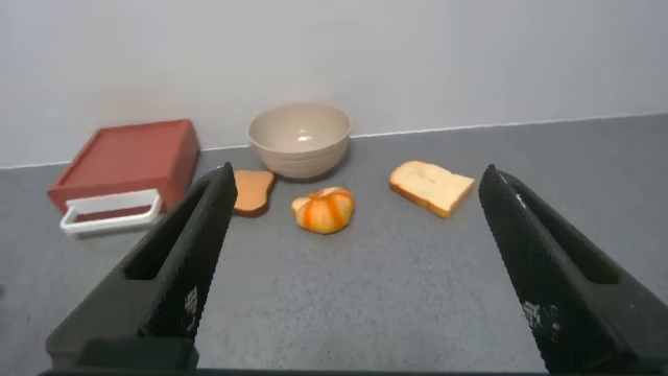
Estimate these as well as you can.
What length does the handle have, in centimeters? No need to be exact.
16cm
